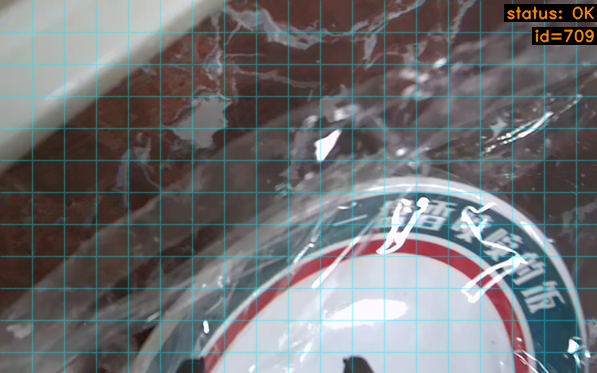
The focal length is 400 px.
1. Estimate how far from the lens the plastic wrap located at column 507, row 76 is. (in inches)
Roughly 8.3 inches
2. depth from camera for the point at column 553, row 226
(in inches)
Roughly 9.9 inches
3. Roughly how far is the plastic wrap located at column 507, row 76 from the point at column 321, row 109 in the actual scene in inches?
Roughly 4.6 inches
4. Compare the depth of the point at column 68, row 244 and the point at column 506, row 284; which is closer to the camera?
The point at column 68, row 244
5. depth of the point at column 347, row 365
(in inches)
Roughly 3.7 inches
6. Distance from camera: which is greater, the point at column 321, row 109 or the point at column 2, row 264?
The point at column 321, row 109
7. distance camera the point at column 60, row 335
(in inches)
Roughly 4.7 inches
